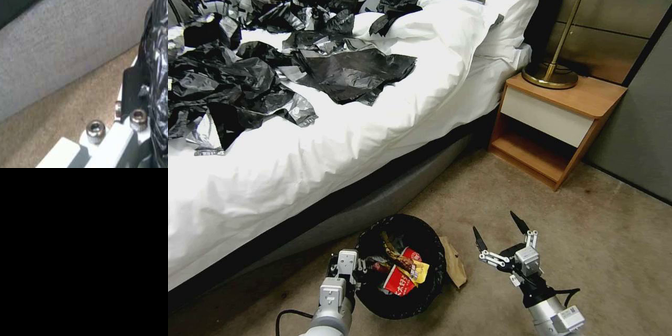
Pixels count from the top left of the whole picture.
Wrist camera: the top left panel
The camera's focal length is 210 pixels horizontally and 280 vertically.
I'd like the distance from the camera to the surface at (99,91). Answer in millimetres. 393 mm
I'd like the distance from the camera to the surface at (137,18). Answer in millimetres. 354 mm
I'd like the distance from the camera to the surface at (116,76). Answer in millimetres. 402 mm
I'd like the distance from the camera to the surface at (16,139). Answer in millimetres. 404 mm
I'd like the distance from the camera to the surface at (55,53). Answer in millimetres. 342 mm
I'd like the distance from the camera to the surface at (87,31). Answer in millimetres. 333 mm
